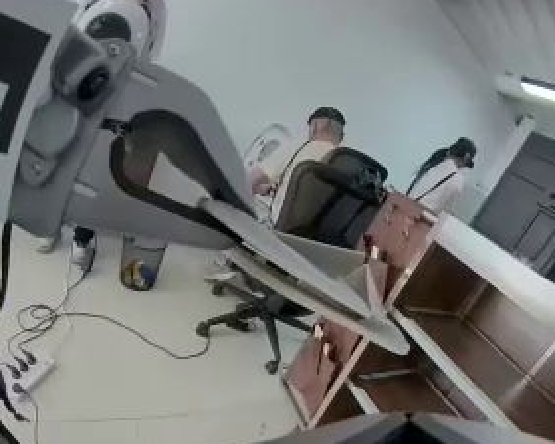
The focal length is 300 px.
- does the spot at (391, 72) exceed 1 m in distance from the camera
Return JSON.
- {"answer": true}
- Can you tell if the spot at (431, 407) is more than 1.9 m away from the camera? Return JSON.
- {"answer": false}
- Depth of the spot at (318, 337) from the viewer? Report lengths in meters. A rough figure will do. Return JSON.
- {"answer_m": 1.1}
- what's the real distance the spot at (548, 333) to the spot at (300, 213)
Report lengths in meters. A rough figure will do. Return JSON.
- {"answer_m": 1.1}
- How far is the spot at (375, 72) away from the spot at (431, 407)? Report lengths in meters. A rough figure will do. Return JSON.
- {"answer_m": 2.5}
